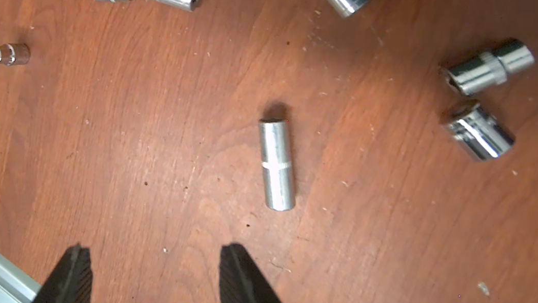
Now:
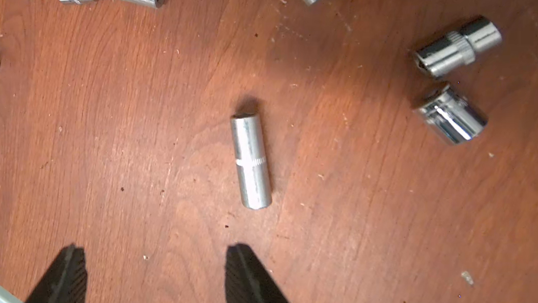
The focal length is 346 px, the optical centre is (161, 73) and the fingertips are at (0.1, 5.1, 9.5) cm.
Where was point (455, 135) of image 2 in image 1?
[482, 152]
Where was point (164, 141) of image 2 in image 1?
[190, 140]
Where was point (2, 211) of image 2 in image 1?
[25, 198]
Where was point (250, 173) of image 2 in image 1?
[276, 176]
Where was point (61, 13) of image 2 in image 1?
[94, 9]
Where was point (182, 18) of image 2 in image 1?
[215, 21]
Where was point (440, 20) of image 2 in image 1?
[473, 40]
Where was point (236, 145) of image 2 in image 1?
[263, 148]
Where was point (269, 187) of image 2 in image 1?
[293, 190]
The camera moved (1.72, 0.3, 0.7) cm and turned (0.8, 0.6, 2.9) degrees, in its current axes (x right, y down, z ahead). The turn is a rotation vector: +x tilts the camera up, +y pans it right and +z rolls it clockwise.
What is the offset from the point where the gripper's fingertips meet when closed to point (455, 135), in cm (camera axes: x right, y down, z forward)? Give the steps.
Same point in image 1: (482, 152)
Lens distortion: small
With the camera's turn undone = (482, 152) rotated by (-0.8, -0.6, -2.9) degrees = (480, 140)
Disparity in x = 480 - 455 = 25 px
Pixels from centre = 480 - 161 = 319 px
Depth = (focal length * move right - pixels from centre * move ahead) / disparity = (346 * 1.72 - 319 * 0.7) / 25 = (595.12 - 223.3) / 25 = 371.82 / 25 = 14.9 cm
Right of the camera ~ 12.7 cm
Down from the camera ~ 2.5 cm
Offset = (right, down, depth) - fingertips = (12.7, 2.5, 14.9) - (0.1, 5.1, 9.5) = (12.6, -2.6, 5.4) cm
Would the fingertips close on that exact spot? no
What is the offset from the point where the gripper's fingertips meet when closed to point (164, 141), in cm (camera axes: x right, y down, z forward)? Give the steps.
Same point in image 1: (190, 140)
Lens distortion: small
With the camera's turn undone = (190, 140) rotated by (-0.8, -0.6, -2.9) degrees = (190, 143)
Disparity in x = 190 - 164 = 26 px
Pixels from centre = 190 - 161 = 29 px
Depth = (focal length * move right - pixels from centre * move ahead) / disparity = (346 * 1.72 - 29 * 0.7) / 26 = (595.12 - 20.3) / 26 = 574.82 / 26 = 22.1 cm
Right of the camera ~ 0.2 cm
Down from the camera ~ 4.1 cm
Offset = (right, down, depth) - fingertips = (0.2, 4.1, 22.1) - (0.1, 5.1, 9.5) = (0.1, -1.0, 12.6) cm
Would the fingertips close on that exact spot? no
